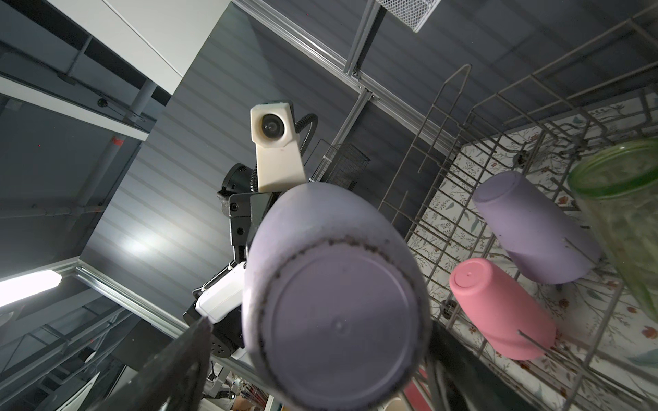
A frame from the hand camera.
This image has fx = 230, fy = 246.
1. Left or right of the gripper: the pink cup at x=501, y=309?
Right
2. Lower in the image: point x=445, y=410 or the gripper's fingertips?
Point x=445, y=410
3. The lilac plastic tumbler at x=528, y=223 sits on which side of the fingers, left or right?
Right
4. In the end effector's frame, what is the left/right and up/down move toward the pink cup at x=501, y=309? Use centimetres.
Right by 21.2 centimetres, down by 13.7 centimetres
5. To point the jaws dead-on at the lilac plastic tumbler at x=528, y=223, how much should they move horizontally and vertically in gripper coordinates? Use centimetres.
Right by 24.9 centimetres, down by 5.6 centimetres
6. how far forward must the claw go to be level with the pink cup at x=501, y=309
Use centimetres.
12.7 centimetres
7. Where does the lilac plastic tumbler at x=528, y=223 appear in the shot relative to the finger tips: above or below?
Above
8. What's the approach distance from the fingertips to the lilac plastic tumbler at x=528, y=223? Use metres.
0.174 metres
